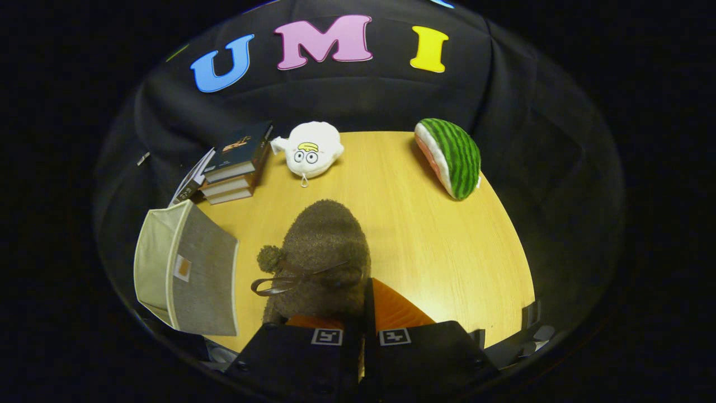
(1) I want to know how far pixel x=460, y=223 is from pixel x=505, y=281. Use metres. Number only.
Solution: 0.189
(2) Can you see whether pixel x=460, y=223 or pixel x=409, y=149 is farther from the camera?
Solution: pixel x=409, y=149
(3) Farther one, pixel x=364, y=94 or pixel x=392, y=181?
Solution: pixel x=364, y=94
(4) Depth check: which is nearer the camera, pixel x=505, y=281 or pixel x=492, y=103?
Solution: pixel x=505, y=281
